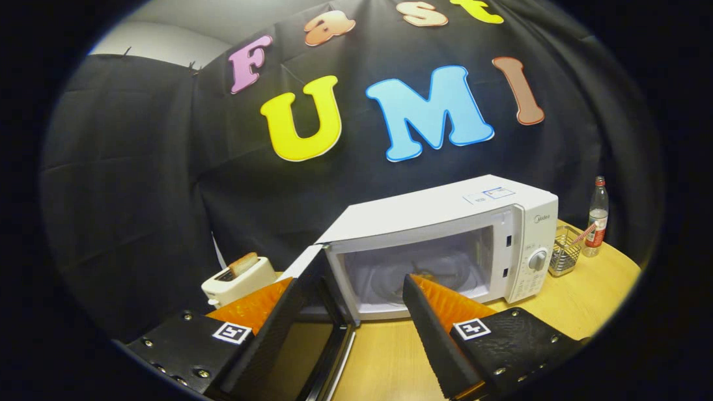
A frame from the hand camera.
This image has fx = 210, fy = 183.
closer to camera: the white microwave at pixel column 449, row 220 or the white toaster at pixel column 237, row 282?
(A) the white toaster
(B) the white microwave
B

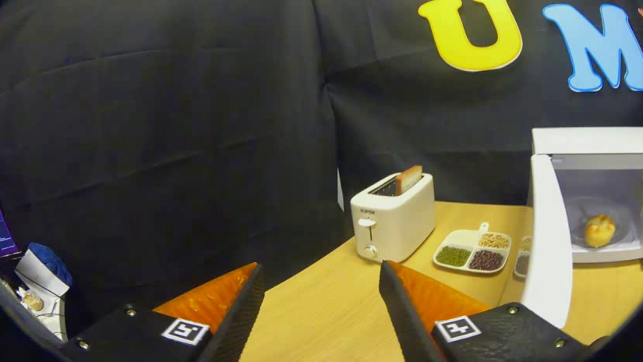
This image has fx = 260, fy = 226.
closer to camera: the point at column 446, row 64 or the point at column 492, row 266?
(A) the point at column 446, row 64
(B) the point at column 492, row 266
B

